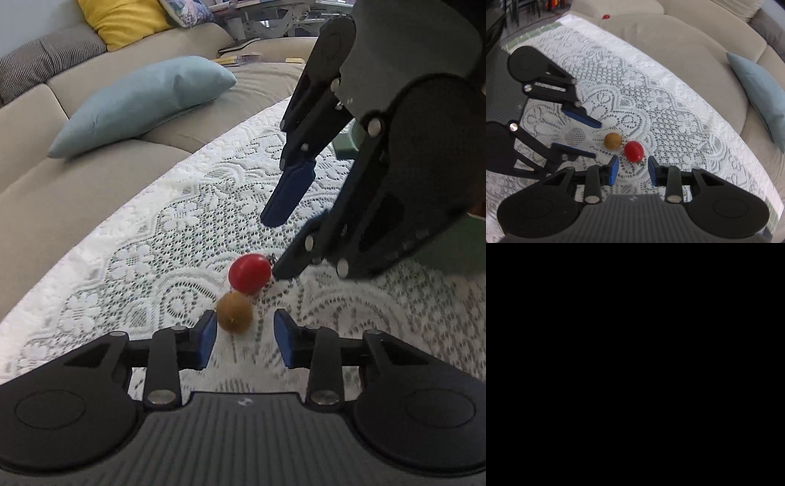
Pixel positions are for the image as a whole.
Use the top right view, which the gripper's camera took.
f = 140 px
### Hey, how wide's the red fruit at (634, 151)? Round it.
Around 3 centimeters

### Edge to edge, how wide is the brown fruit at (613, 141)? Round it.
Around 3 centimeters

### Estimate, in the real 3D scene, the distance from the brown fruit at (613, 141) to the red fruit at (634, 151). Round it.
Around 3 centimeters

